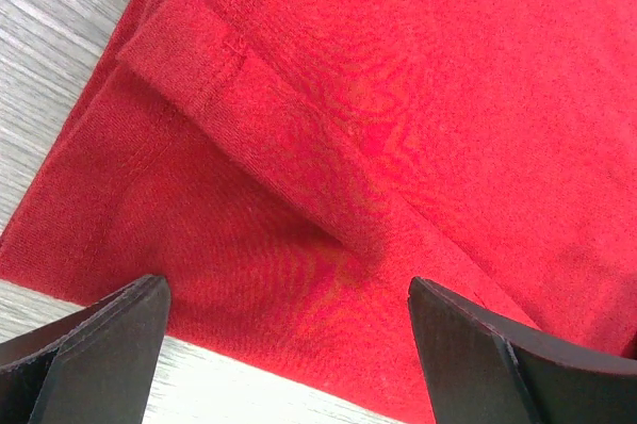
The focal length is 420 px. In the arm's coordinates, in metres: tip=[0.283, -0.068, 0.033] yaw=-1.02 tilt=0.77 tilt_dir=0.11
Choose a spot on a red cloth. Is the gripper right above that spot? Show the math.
Red cloth: at (286, 146)
Spot straight below the gripper: (270, 276)
Gap right in the image ≈ -0.001 m
Gap up in the image ≈ 0.050 m
Image right, in the arm's axes = (cos(yaw), sin(yaw)) = (cos(-1.02), sin(-1.02)) = (0.523, -0.852)
Image up, in the arm's axes = (-sin(yaw), cos(yaw)) = (0.852, 0.523)
Move = gap right * image right + gap up * image up = -0.001 * (0.523, -0.852) + 0.050 * (0.852, 0.523) = (0.042, 0.027) m
Target = tip + move = (0.283, -0.068) + (0.042, 0.027) = (0.325, -0.041) m
Distance to move = sqrt(0.042^2 + 0.027^2) = 0.050 m
Lined up (within 0.02 m)? 0.050 >= 0.02, so no
